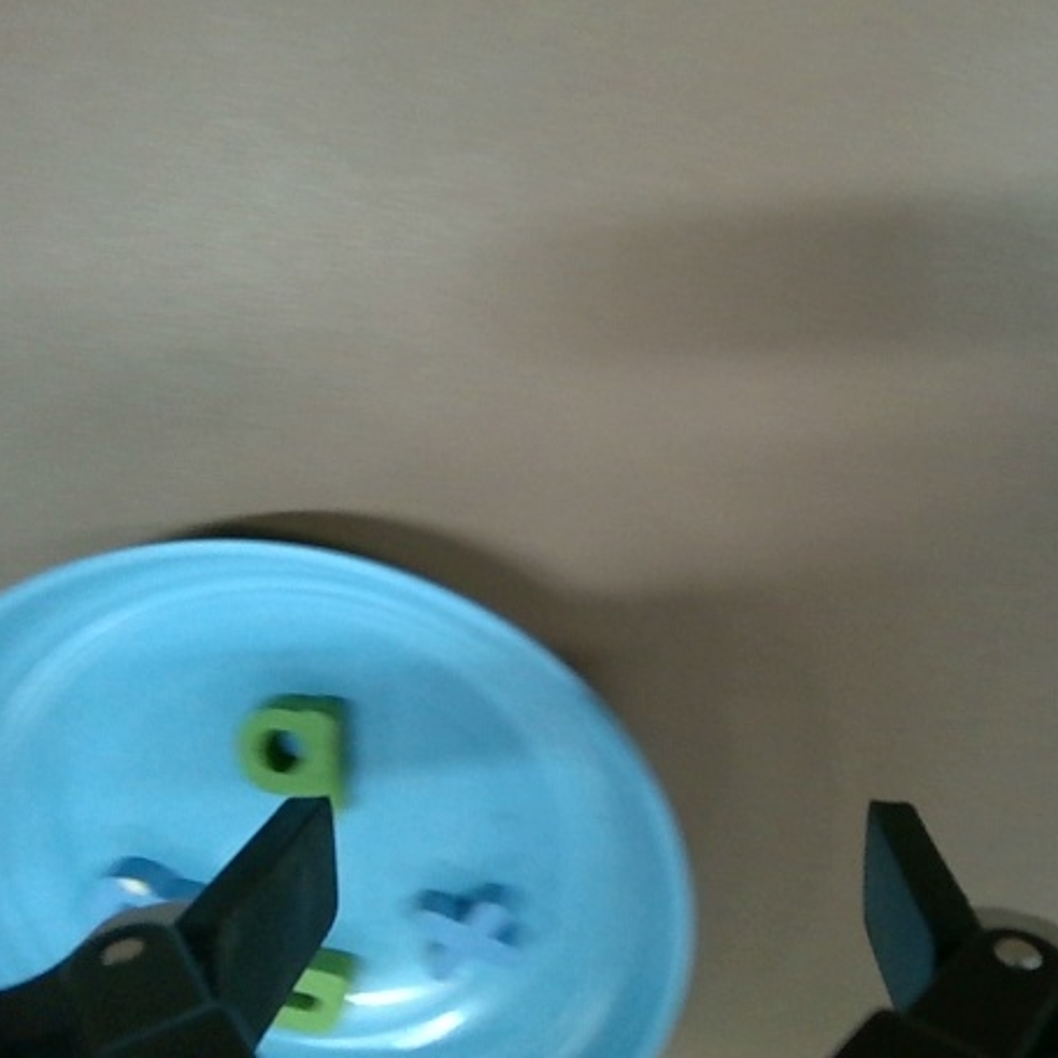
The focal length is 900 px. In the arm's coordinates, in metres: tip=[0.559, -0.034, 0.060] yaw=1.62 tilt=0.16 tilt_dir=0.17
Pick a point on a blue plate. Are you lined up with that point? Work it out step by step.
Blue plate: pixel (517, 919)
Going straight down, the gripper lands at: (607, 736)
Gap right in the picture ≈ -0.027 m
Gap up in the picture ≈ -0.066 m
Picture right, in the arm's axes = (cos(yaw), sin(yaw)) = (cos(1.62), sin(1.62)) = (-0.049, 0.999)
Picture up, in the arm's axes = (-sin(yaw), cos(yaw)) = (-0.999, -0.049)
Move = gap right × picture right + gap up × picture up = -0.027 × (-0.049, 0.999) + (-0.066) × (-0.999, -0.049) = (0.067, -0.024) m
Goal = tip + move = (0.559, -0.034) + (0.067, -0.024) = (0.626, -0.058) m
Distance to move = √(0.067² + (-0.024)²) = 0.071 m
Lined up (within 0.02 m)? 0.071 ≥ 0.02, so no
